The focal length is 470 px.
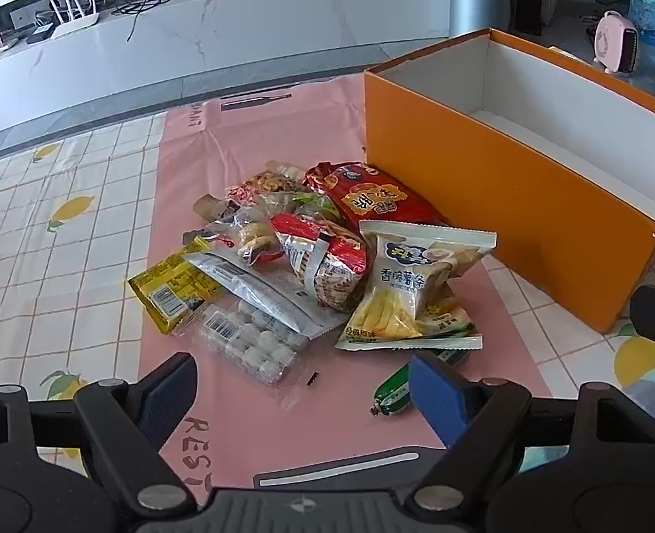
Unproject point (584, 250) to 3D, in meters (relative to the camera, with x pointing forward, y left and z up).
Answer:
(0.309, -0.188, 0.010)

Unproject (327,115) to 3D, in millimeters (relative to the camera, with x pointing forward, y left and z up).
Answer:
(566, -1, 188)

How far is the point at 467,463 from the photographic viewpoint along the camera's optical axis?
2.79 inches

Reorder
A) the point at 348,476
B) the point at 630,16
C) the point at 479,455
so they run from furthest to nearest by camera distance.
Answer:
the point at 630,16
the point at 348,476
the point at 479,455

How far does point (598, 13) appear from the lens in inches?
77.69

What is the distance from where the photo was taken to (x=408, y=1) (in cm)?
163.7

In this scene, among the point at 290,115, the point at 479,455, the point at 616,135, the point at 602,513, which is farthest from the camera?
the point at 290,115

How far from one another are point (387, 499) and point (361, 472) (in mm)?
237

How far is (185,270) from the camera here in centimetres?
38.6

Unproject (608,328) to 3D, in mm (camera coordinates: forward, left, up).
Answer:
(322, -221, -50)

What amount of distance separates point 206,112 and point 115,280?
0.967ft

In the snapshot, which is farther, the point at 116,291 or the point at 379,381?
the point at 116,291

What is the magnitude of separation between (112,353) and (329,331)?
0.18m

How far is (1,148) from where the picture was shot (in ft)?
4.82

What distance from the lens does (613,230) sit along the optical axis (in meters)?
0.28

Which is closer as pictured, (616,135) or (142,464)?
(142,464)

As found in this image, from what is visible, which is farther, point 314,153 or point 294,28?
point 294,28

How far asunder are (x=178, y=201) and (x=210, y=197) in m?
0.05

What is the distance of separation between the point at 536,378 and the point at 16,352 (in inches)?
17.07

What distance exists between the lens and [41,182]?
1.750 ft

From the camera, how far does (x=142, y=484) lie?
0.06m

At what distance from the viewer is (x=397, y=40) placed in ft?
5.74

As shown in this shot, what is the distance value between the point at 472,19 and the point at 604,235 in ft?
5.24
